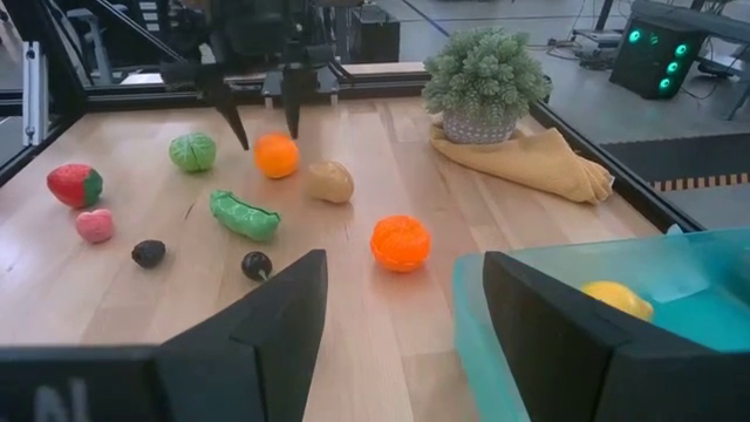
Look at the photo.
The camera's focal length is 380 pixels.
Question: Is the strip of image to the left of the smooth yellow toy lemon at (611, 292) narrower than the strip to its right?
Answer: no

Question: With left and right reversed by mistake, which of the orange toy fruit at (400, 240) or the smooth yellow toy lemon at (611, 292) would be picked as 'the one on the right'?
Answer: the orange toy fruit

